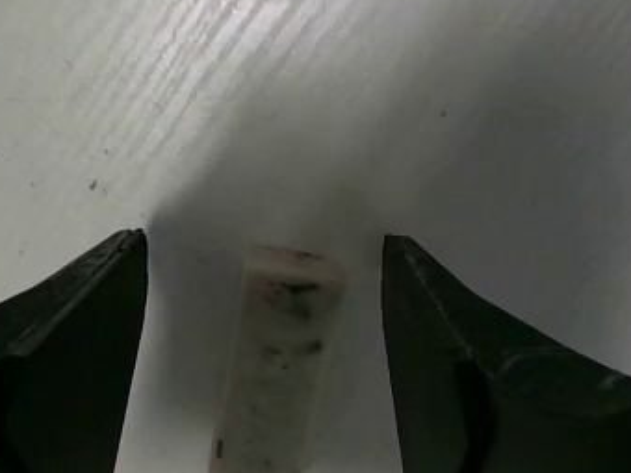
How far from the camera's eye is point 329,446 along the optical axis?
0.169 meters

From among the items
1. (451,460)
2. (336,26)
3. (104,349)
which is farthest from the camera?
(336,26)

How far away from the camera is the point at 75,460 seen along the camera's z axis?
0.103 m

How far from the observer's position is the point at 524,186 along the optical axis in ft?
0.480

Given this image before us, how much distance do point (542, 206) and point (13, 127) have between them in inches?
4.38

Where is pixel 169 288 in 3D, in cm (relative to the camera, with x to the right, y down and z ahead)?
(-3.2, 1.1, 16.1)

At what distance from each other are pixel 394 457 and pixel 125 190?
0.084m

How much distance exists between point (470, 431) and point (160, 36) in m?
0.101

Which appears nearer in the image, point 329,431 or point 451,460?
point 451,460

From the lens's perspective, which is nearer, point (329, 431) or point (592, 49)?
point (592, 49)

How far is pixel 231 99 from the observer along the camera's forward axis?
146mm

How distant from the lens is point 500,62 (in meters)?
0.139

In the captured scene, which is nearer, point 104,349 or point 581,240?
point 104,349

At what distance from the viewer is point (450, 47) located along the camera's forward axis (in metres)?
0.139

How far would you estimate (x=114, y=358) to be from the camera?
12.4 cm

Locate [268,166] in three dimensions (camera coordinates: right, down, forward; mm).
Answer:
(-10, -15, 150)

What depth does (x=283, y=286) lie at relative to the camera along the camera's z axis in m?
0.146

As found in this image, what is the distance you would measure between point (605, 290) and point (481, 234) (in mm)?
28

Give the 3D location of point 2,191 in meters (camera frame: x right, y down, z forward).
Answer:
(-0.069, -0.010, 0.157)

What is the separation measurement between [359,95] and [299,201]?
0.082ft

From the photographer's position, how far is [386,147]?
146 millimetres

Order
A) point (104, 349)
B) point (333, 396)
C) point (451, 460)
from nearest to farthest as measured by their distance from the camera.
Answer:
point (451, 460) < point (104, 349) < point (333, 396)

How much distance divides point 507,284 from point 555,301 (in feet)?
0.034
